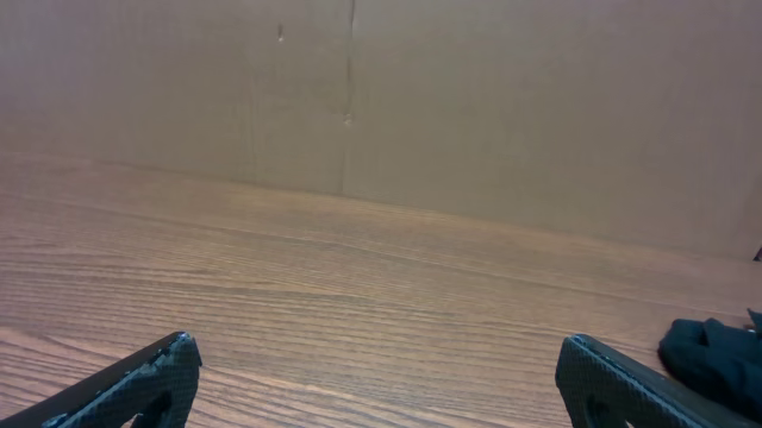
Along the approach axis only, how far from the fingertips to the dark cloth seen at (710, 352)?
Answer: Still 8.2 inches.
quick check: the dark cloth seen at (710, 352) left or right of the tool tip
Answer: Right, judging by the image.
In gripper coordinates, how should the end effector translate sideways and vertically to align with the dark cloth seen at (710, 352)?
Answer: It's 12.4 inches to the right and 7.9 inches down in the gripper's frame.
